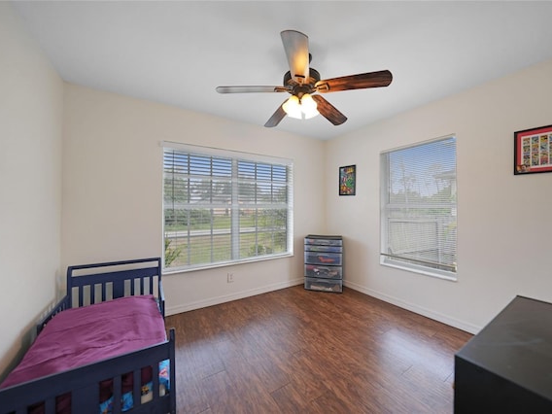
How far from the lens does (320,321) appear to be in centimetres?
243

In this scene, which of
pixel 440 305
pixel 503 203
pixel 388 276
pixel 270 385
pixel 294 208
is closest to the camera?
pixel 270 385

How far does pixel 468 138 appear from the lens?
2.14 m

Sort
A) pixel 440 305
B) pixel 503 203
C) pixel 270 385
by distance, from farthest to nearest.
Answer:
pixel 440 305 → pixel 503 203 → pixel 270 385

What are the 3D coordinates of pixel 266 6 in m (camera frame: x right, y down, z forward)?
(-0.05, -1.20, 1.35)

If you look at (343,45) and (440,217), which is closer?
(343,45)

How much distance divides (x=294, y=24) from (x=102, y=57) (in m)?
1.55

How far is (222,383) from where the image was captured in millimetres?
1641

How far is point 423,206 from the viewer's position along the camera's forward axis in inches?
102

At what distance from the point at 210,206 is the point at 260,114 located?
1338 millimetres

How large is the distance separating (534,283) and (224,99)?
3.35m

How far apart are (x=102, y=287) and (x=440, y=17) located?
346 centimetres

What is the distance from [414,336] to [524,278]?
1055 mm

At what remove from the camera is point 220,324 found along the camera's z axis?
2.45 meters

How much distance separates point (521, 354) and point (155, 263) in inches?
111

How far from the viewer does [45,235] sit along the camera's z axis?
6.06ft

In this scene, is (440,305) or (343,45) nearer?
(343,45)

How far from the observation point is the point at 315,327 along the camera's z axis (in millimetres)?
2314

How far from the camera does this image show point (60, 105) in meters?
2.17

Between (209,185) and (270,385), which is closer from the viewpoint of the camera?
(270,385)

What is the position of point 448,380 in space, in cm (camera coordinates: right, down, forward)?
(124, 124, 154)

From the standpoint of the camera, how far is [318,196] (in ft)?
12.6

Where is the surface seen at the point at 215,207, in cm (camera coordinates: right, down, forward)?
(-78, 0, 301)
